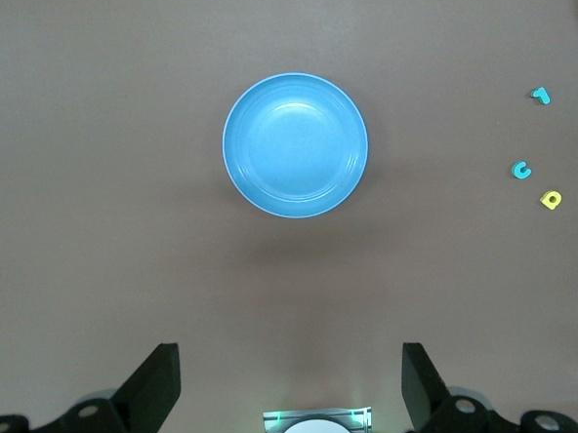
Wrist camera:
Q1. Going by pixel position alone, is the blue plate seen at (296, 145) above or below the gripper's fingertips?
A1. above

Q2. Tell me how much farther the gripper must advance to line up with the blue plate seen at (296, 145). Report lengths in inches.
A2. ~14.9 inches

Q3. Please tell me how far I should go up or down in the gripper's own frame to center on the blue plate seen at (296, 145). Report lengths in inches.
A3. 4.6 inches up

